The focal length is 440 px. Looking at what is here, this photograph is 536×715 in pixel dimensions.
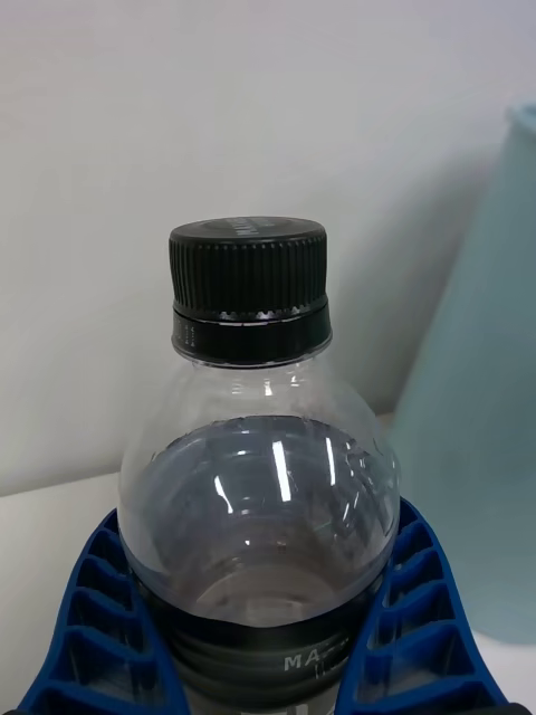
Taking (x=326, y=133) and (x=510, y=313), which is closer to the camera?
(x=510, y=313)

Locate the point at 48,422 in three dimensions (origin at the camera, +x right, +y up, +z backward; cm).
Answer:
(-12.4, -3.6, -24.8)

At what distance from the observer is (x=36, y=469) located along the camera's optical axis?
0.874 feet

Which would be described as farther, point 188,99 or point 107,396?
point 107,396

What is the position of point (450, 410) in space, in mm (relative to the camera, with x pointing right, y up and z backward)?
(80, -22, -190)

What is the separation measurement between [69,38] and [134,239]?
0.247ft

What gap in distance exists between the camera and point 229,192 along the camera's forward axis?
20.0 centimetres

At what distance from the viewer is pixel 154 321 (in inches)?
9.05

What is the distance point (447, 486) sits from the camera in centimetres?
20.1

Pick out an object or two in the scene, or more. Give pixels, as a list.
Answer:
- bottle [257,448]

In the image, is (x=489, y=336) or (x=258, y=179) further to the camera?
(x=258, y=179)

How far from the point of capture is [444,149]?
0.222m

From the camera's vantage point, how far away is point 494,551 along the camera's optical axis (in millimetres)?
193

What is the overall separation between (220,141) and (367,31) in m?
0.073

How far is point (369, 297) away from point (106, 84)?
0.177 metres

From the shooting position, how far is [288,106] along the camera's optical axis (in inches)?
7.27

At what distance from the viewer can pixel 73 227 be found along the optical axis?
0.187 meters

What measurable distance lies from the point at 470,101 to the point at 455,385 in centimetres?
13.9
